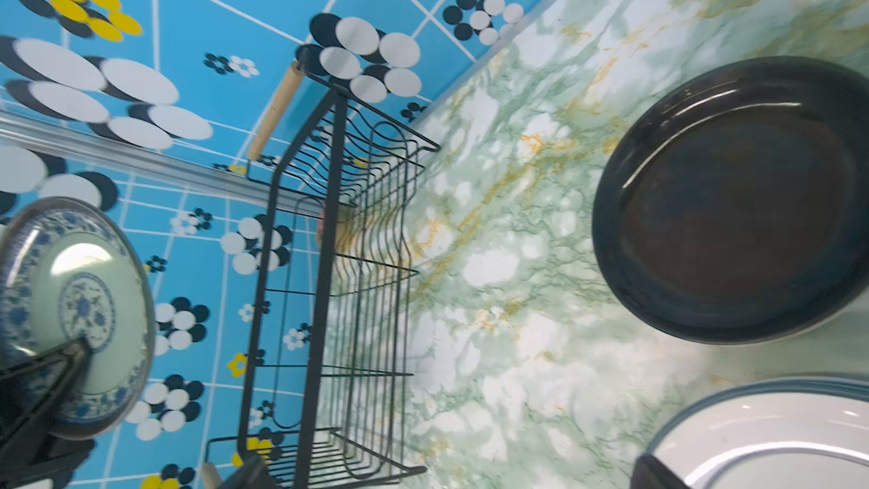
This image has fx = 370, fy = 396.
**Suppose the image were accidentally flipped top-to-bottom. On which side of centre would the black plate at 754,202 then be, right or left?**
right

**Which way must the camera pan, left or right, for the black plate at 754,202 to arrive at the middle of the frame?**
right

